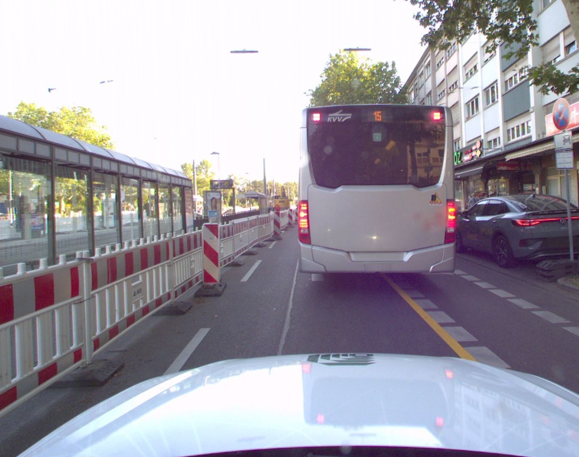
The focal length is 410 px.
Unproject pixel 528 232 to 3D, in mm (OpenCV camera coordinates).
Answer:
(4925, 93, 7824)

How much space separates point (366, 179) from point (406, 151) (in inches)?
30.2

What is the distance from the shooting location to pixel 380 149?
6.19 m

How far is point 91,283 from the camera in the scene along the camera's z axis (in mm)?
3978

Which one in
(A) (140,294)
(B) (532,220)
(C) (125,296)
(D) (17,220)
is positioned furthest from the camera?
(B) (532,220)

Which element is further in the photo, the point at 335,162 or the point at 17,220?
the point at 335,162

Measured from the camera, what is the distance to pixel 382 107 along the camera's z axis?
6.18 meters

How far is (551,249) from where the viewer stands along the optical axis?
25.1 ft

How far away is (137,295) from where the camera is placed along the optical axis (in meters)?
5.03

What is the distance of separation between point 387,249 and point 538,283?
3.09 m

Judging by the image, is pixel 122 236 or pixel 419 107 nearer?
pixel 419 107

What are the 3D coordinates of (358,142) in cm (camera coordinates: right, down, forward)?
(111, -134, 623)

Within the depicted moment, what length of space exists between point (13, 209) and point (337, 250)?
4.29 metres

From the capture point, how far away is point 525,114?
62.1 feet

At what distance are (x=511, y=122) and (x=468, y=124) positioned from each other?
288 inches

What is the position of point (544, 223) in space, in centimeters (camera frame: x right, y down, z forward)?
(523, -9, 774)

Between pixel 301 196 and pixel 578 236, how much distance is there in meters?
5.89

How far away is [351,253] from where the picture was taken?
640 cm

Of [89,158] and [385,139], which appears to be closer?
[385,139]

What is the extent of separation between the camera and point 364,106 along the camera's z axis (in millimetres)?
6234

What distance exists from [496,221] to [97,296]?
8.06m

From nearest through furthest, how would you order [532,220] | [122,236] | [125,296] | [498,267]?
1. [125,296]
2. [532,220]
3. [498,267]
4. [122,236]

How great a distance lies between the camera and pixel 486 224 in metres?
9.27
